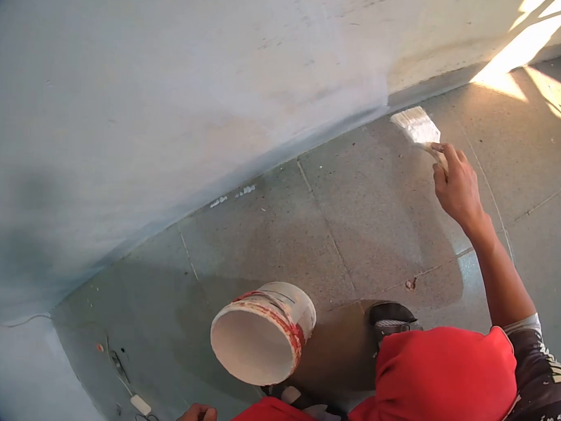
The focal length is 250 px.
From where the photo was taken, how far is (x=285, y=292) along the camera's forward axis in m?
0.524

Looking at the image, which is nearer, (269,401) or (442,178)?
(442,178)

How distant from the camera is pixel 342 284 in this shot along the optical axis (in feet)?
1.785

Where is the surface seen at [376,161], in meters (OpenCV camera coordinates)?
(0.211, -0.109, 0.522)

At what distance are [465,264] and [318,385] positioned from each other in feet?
1.542

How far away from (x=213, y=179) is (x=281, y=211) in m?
0.175

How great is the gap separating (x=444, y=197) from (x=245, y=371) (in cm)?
49.5

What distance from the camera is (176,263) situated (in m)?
0.692

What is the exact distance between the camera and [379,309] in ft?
1.602

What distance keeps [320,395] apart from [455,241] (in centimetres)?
51.1

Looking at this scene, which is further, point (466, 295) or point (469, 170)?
point (466, 295)

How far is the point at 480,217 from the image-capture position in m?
0.303

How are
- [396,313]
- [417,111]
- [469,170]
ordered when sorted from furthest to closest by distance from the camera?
1. [396,313]
2. [417,111]
3. [469,170]

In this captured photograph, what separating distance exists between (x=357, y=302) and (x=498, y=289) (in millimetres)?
324

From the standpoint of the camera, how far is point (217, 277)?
0.648m

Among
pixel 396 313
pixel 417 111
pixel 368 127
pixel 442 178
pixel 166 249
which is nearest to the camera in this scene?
pixel 442 178

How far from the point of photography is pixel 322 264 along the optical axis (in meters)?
0.560

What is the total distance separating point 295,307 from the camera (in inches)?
18.83

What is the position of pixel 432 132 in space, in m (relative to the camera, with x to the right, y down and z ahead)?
(0.282, -0.150, 0.394)

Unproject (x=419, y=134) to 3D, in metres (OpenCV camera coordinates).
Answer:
(0.250, -0.142, 0.394)

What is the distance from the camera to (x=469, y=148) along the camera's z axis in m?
0.447

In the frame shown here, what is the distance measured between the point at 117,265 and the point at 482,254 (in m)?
1.090

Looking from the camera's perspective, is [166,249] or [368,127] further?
[166,249]
